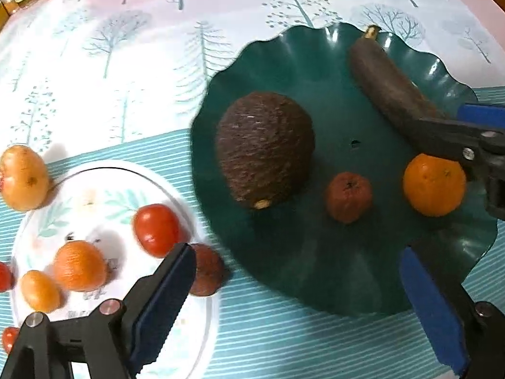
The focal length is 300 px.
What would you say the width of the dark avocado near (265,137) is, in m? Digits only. 0.058
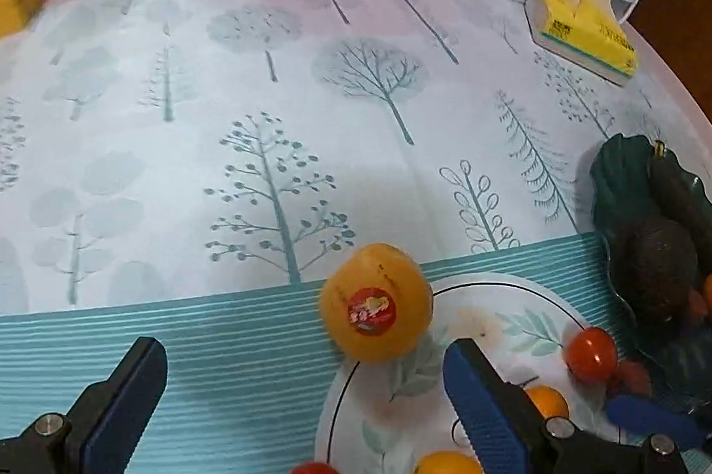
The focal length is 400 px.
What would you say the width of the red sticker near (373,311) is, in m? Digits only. 0.020
